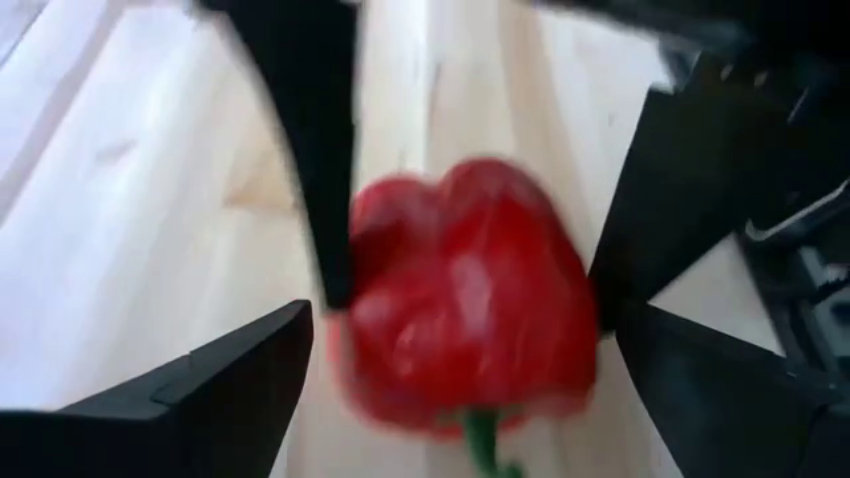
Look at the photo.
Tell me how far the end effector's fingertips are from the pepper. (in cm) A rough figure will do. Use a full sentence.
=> The pepper sits 1 centimetre from the gripper's fingertips.
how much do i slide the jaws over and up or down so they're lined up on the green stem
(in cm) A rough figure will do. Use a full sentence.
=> Aiming the tool tip at the green stem without moving forward requires 0 centimetres right and 2 centimetres down.
